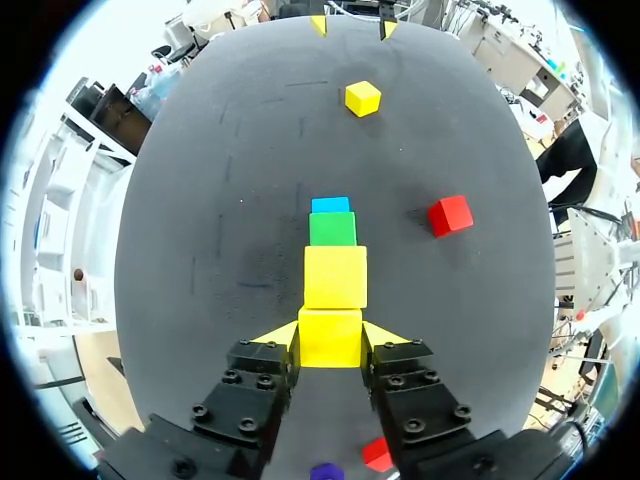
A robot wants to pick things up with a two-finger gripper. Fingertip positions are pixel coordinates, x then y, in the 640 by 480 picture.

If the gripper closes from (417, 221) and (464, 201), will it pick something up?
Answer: Yes

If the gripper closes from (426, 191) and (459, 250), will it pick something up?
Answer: Yes

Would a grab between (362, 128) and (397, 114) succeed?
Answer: No

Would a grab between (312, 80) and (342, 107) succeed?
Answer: No

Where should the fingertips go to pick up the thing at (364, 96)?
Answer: [[339, 110], [383, 99]]

